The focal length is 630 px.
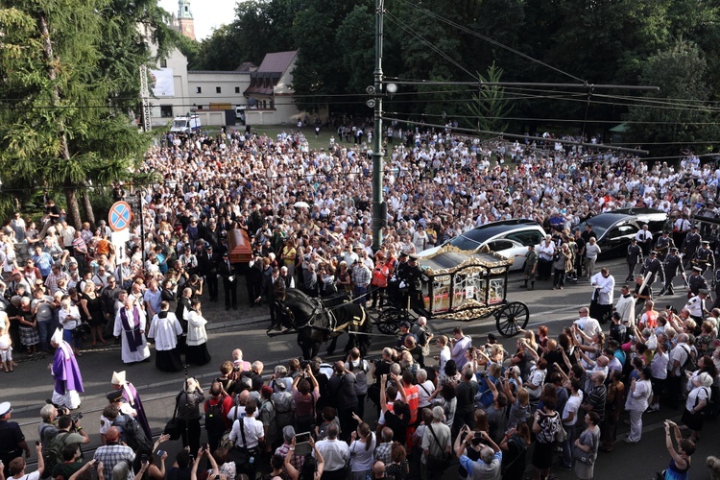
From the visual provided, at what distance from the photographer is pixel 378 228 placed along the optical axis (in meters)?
15.8

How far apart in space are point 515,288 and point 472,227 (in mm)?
3372

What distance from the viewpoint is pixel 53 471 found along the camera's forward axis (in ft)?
23.7

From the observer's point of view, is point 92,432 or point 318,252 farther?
point 318,252

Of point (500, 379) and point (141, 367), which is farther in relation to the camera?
point (141, 367)

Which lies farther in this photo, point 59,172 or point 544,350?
point 59,172

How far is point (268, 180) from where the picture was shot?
26188 millimetres

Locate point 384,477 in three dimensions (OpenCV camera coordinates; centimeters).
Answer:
(27, 266, 704)

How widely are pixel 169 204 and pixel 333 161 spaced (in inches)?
424

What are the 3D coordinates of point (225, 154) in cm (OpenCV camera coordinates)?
(-707, -451, 3300)

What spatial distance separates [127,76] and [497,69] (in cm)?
2751

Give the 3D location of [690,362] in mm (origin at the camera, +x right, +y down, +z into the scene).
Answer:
(5646, 2089, 10742)

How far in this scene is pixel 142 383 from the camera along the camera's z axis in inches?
473

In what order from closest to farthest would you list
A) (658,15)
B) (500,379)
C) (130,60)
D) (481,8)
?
(500,379) < (130,60) < (658,15) < (481,8)

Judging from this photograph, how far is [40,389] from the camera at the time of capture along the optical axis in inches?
462

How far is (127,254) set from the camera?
16406 millimetres

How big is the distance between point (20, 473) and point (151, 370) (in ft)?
19.0

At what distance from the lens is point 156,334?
12.1m

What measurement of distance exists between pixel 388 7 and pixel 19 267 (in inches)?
1947

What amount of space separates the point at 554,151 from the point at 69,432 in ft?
112

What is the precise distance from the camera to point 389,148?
149ft

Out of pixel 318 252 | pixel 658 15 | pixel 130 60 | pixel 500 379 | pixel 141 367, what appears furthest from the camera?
pixel 658 15

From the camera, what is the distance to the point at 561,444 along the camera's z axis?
901cm
